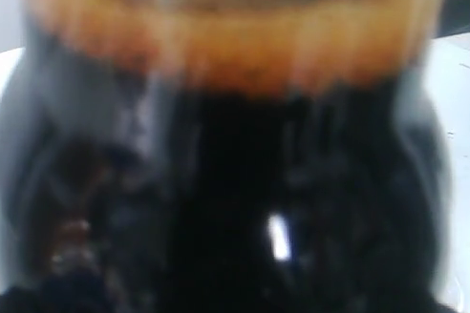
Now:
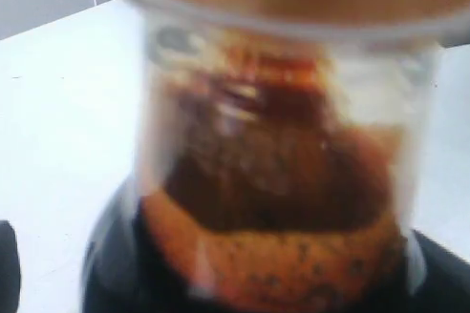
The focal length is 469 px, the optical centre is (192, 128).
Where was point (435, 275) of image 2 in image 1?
on the gripper
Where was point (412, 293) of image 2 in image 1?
on the gripper
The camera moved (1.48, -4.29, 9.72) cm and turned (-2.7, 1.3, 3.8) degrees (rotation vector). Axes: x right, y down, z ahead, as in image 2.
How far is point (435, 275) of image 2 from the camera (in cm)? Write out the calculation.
Match in image 1: it moves with the camera, so can't triangulate
Depth: about 9.3 cm
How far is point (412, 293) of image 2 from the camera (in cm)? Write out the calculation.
Match in image 1: it moves with the camera, so can't triangulate
Depth: about 10.2 cm
